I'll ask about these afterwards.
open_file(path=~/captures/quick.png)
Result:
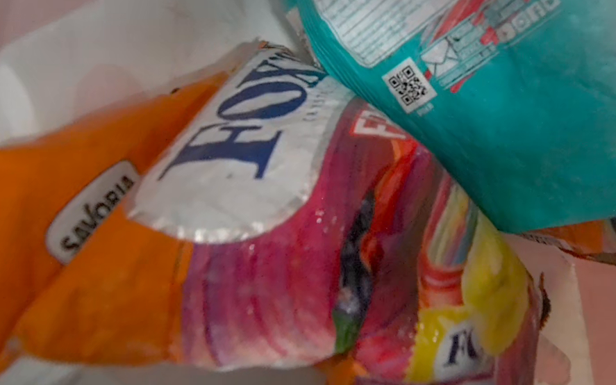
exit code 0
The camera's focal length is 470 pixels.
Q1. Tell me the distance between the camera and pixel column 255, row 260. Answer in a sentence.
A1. The estimated depth of pixel column 255, row 260 from the camera is 3.7 inches.

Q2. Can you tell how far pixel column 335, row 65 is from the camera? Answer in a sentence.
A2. The picture puts pixel column 335, row 65 at a depth of 4.5 inches.

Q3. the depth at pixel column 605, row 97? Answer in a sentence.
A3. The distance between the lens and pixel column 605, row 97 is 3.6 inches.

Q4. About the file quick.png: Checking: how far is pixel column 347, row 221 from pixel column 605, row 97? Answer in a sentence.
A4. The distance of pixel column 347, row 221 from pixel column 605, row 97 is about 2.5 inches.

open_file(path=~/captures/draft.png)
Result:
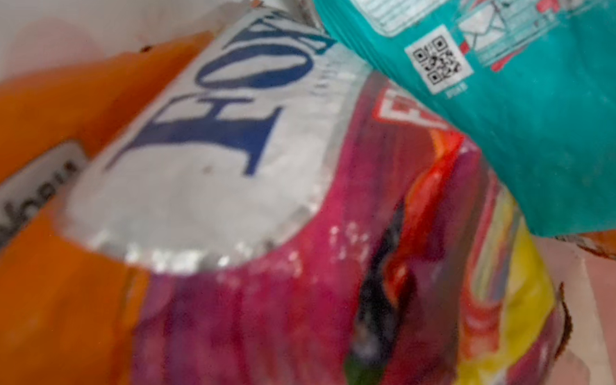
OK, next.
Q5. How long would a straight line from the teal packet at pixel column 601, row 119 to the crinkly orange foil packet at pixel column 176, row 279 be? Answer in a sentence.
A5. As the crow flies, the teal packet at pixel column 601, row 119 to the crinkly orange foil packet at pixel column 176, row 279 is 3.1 inches.

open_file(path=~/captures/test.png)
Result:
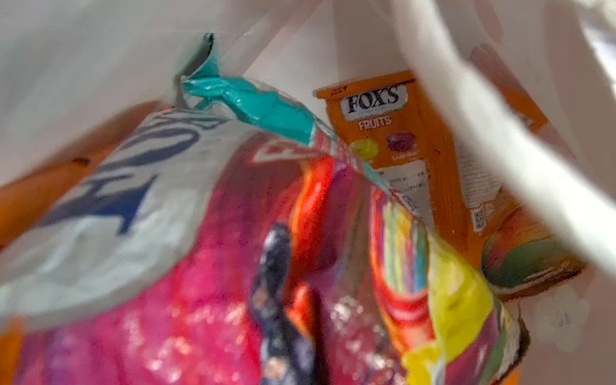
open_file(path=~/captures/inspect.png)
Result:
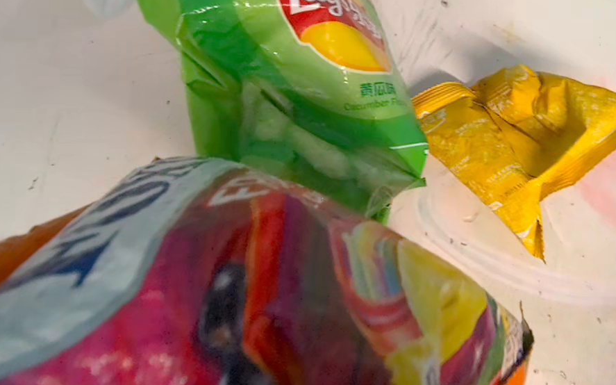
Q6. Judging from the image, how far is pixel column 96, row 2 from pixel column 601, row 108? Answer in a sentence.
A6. The Euclidean distance from pixel column 96, row 2 to pixel column 601, row 108 measures 11.8 inches.

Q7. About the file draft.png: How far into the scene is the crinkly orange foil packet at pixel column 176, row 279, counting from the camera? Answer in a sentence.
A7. From where the picture was taken, the crinkly orange foil packet at pixel column 176, row 279 is about 2.8 inches away.

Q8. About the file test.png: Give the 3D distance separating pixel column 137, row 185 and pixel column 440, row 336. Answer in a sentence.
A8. The segment joining pixel column 137, row 185 and pixel column 440, row 336 has a length of 2.3 inches.

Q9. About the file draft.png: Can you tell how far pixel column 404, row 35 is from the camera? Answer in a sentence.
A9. Seen from the camera, pixel column 404, row 35 lies at a depth of 3.5 inches.

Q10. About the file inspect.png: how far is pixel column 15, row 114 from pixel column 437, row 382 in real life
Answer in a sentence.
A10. The actual distance between pixel column 437, row 382 and pixel column 15, row 114 is close to 10.6 inches.

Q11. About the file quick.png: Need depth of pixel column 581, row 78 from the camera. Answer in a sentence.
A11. Seen from the camera, pixel column 581, row 78 lies at a depth of 3.6 inches.

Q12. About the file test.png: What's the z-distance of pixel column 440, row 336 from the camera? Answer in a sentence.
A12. Pixel column 440, row 336 is at a depth of 3.3 inches.

